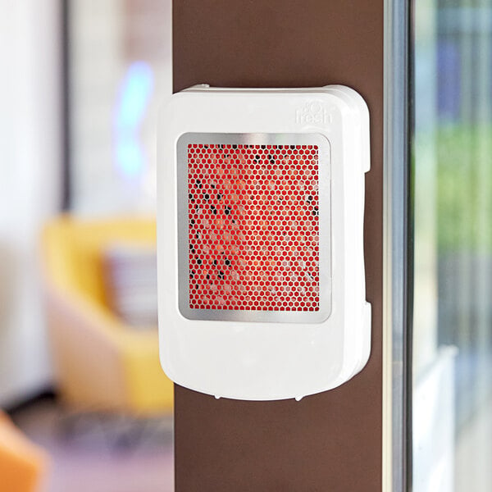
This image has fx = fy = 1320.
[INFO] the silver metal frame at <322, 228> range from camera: 60.9 centimeters
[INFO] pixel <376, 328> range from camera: 64.2 centimeters
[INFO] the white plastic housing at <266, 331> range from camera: 61.8 centimeters
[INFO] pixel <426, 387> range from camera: 67.2 centimeters
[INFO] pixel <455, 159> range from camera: 68.5 centimeters
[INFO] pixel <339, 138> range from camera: 60.5 centimeters
